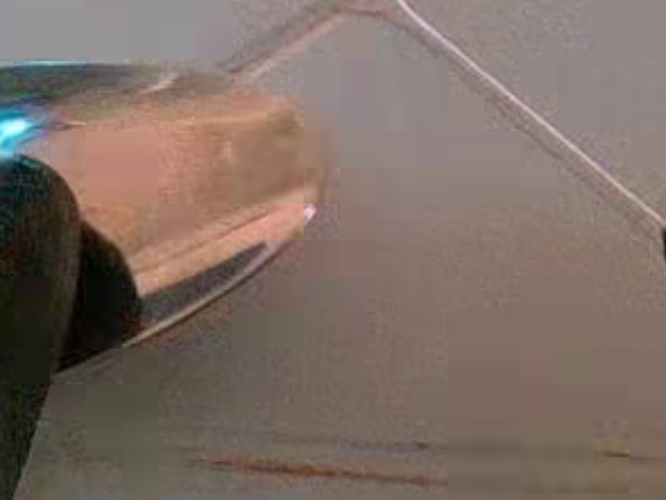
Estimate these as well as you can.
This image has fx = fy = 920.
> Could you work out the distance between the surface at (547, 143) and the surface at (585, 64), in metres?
The distance is about 0.029 metres.
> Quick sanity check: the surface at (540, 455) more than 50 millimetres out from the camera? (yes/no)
yes
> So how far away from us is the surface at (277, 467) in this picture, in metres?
Somewhere near 0.113 metres.
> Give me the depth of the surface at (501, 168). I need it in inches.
6.4 inches, roughly.
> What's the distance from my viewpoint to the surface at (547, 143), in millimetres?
Looks like 169 millimetres.
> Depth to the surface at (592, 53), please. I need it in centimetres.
I'd estimate 19.0 centimetres.
